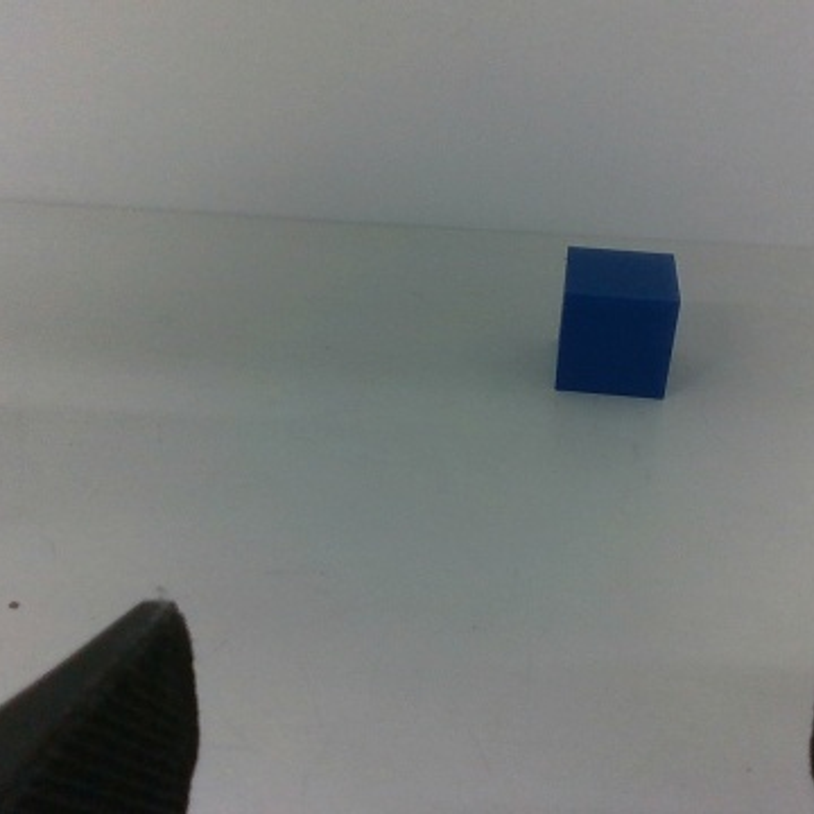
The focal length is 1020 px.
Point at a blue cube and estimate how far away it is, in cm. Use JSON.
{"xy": [620, 283], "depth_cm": 45.0}
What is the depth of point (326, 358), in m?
0.500
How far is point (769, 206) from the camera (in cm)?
62.7
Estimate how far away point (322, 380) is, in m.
0.482
